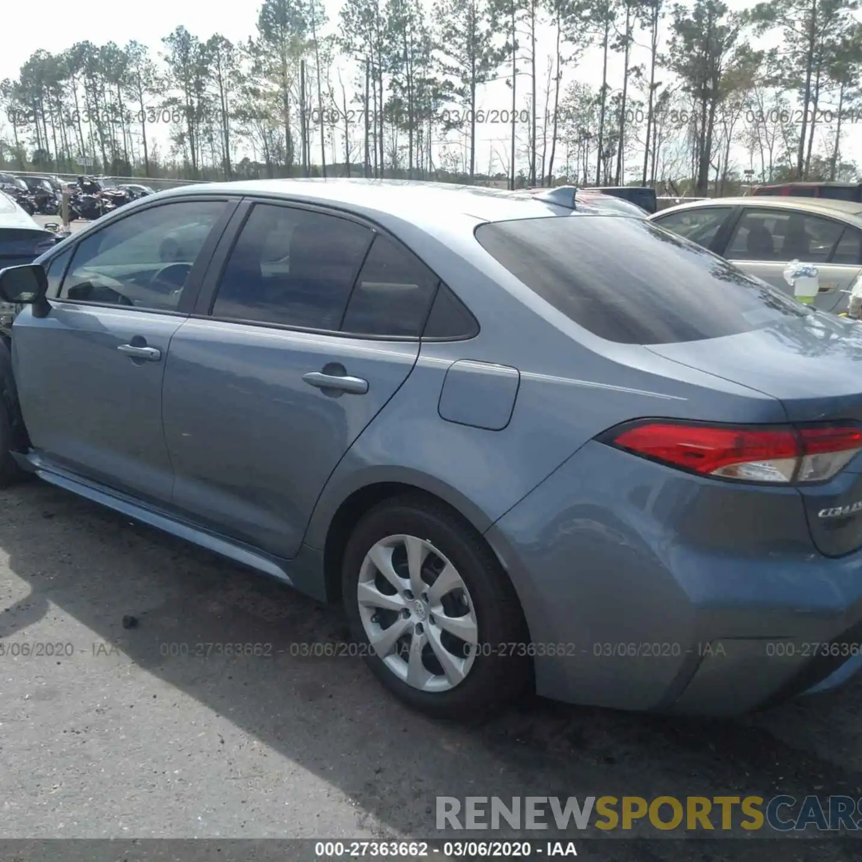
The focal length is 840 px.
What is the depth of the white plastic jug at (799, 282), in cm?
416.8
